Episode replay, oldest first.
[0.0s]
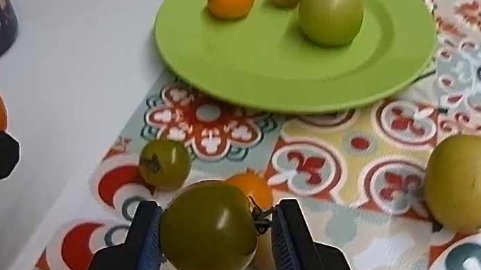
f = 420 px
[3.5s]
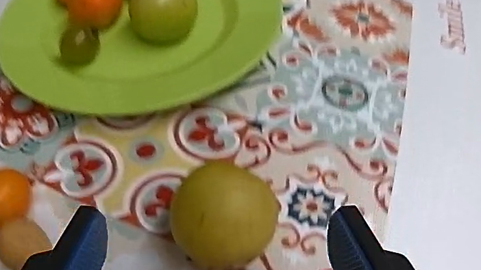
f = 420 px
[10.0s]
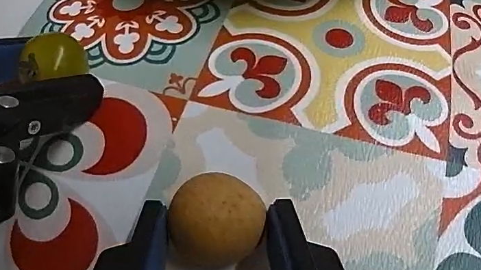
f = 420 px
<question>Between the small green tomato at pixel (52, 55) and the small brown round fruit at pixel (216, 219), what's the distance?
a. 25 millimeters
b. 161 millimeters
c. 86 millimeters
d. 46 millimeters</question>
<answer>c</answer>
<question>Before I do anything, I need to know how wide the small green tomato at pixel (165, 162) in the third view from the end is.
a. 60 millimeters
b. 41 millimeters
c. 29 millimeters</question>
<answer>c</answer>
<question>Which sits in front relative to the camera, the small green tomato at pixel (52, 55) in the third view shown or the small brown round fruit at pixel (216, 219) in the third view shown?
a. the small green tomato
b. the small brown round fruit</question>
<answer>b</answer>
